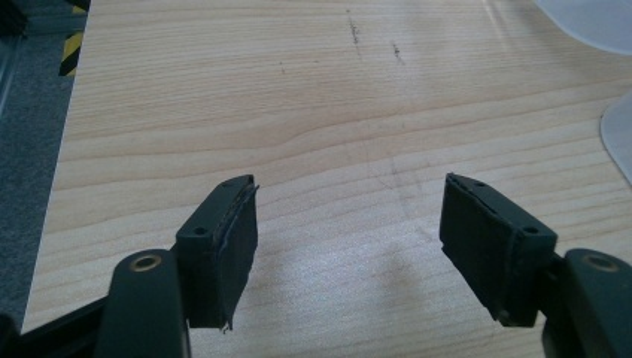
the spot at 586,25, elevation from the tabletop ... 0.7 inches.
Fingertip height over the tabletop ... 0.8 inches.
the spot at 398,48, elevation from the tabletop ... 0.0 inches.
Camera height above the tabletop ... 4.9 inches.
